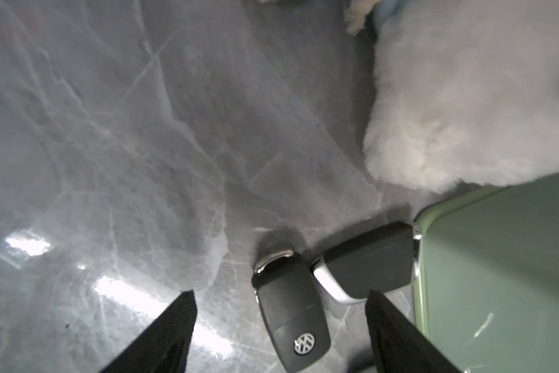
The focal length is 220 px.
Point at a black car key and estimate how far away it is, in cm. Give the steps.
Position in the image: (288, 298)
Edge pixels: (263, 319), (320, 300)
Apparent size = √((320 − 263)² + (319 − 300)²) = 60 px
Actual size ≈ 3.2 cm
Distance = focal length × actual size / apparent size = 220 × 3.2 / 60 = 11.7 cm
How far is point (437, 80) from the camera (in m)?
0.09
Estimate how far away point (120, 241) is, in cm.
10.2
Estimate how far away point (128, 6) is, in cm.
9.2
